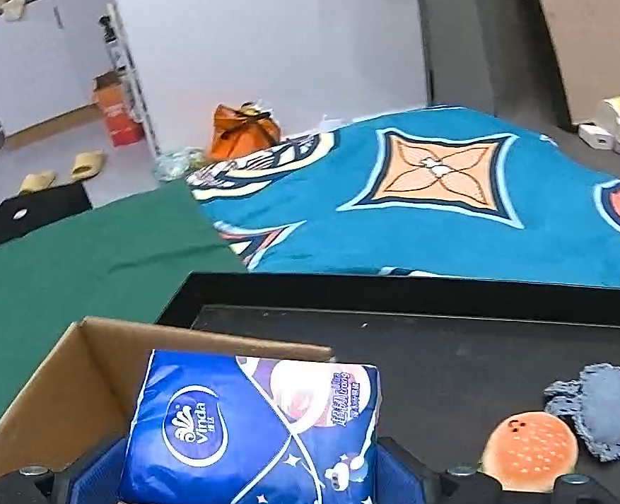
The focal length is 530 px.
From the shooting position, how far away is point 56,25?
86.90 inches

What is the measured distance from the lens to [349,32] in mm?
1539

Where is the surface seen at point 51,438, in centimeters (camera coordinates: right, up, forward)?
(-13.7, -9.7, 24.4)

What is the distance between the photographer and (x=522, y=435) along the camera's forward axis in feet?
0.81

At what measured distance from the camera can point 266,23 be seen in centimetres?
144.7

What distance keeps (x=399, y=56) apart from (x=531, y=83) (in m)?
0.99

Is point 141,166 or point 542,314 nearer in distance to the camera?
point 542,314

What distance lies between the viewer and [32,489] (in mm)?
75

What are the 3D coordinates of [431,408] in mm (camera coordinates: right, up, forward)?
(77, -94, 311)

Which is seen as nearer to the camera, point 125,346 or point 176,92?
point 125,346

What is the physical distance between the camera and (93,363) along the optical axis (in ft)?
0.92

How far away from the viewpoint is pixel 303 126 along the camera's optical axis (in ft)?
5.35

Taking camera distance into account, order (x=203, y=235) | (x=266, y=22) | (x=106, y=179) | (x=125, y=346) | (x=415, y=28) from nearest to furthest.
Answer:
(x=125, y=346), (x=203, y=235), (x=266, y=22), (x=415, y=28), (x=106, y=179)

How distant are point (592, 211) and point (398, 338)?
25.0cm

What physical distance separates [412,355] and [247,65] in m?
1.32

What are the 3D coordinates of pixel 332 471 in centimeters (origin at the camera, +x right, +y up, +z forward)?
(0.6, -5.1, 11.6)

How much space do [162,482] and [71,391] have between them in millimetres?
178

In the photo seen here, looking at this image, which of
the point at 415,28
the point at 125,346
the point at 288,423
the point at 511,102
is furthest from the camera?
the point at 415,28

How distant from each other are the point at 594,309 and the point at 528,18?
53.6cm

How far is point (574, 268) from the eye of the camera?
0.40 meters

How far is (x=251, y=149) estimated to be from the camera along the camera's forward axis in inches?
55.25

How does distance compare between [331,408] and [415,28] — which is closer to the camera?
[331,408]

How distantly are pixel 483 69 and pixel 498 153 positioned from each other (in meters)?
0.23
